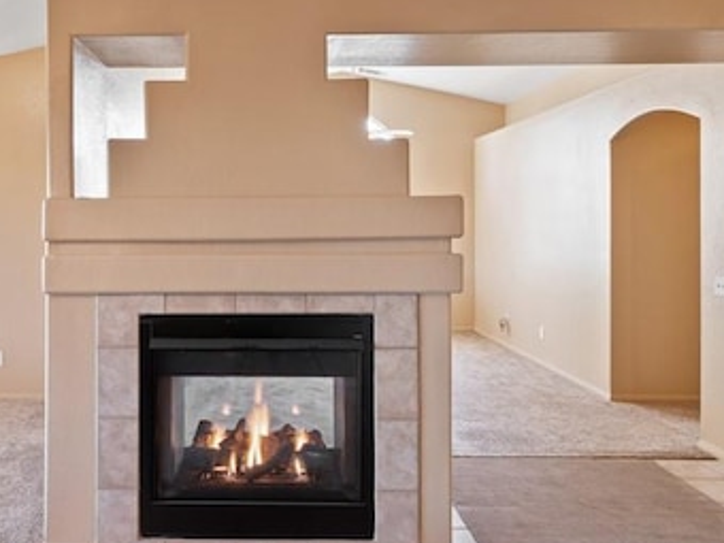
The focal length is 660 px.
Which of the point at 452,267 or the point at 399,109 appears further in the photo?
the point at 399,109

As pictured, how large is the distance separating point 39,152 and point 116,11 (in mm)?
2904

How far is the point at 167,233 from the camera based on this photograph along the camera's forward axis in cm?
260

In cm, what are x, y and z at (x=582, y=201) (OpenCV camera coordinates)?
(184, -62, 606)

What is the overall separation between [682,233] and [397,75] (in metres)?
4.19

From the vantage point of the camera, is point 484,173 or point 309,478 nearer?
point 309,478

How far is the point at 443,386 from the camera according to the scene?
282cm

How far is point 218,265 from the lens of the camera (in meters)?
2.64

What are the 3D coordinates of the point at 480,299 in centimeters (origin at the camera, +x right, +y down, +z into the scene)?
(144, 33, 883)

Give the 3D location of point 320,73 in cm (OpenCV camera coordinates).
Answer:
(-18, -82, 270)

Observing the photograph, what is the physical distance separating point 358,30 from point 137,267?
4.37 ft

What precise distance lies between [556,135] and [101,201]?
498 cm

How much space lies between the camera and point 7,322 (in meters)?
4.99

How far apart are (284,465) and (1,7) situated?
331 cm

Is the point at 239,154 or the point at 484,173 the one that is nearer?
the point at 239,154

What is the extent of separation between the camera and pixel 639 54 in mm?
3228

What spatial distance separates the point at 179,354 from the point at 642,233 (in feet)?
13.9

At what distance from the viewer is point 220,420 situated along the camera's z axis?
2779mm

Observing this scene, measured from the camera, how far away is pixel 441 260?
9.06 feet

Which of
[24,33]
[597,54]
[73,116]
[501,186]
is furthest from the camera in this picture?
[501,186]

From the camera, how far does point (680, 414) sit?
539 centimetres

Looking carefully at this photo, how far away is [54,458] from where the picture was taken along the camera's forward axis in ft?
8.54

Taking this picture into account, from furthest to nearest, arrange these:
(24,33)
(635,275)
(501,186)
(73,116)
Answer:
(501,186), (635,275), (24,33), (73,116)
